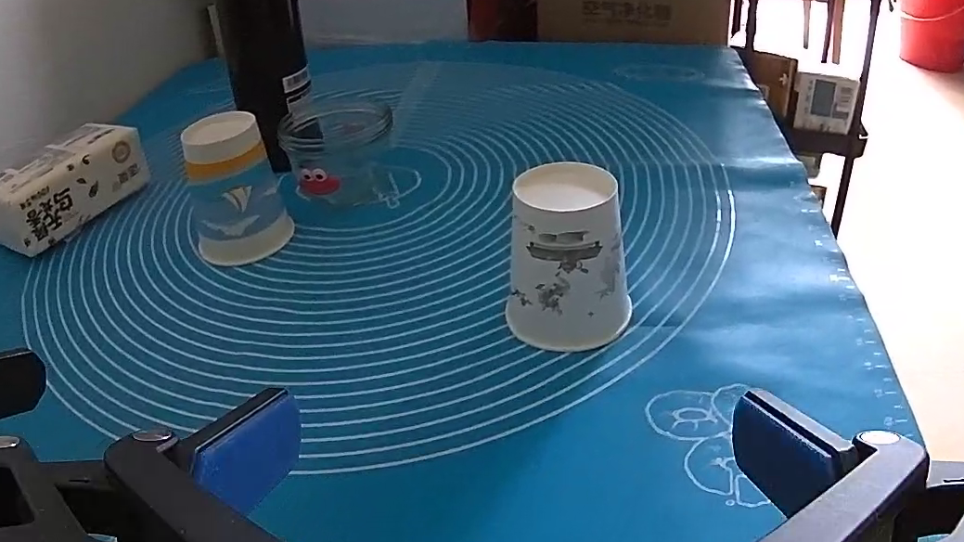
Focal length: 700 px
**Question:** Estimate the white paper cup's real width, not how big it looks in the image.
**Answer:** About 0.055 metres.

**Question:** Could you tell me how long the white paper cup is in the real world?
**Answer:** around 0.096 metres

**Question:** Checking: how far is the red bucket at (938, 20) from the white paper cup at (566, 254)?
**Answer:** That's roughly 2.181 metres.

